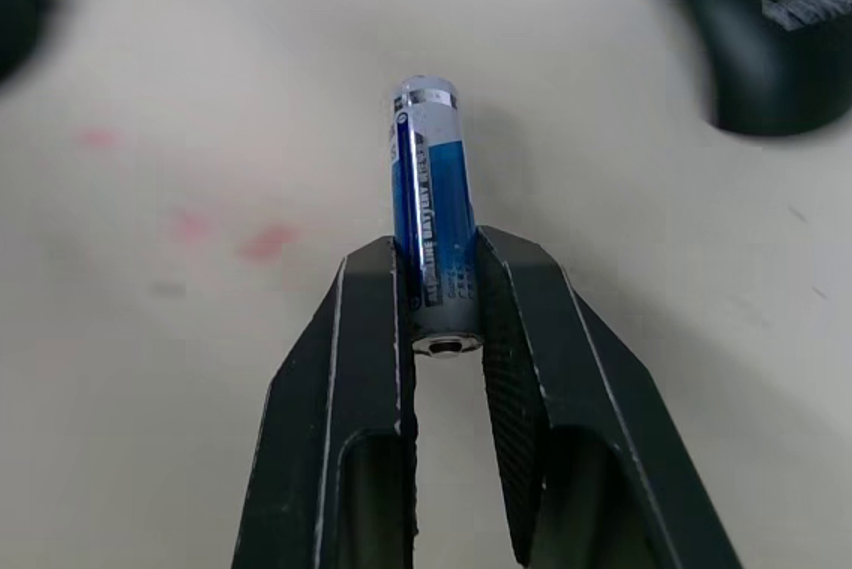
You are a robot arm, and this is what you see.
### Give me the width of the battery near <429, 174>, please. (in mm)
13 mm

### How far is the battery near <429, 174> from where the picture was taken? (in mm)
101 mm

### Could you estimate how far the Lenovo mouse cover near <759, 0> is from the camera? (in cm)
14.9 cm

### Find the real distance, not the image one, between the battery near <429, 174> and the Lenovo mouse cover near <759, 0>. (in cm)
11.1 cm

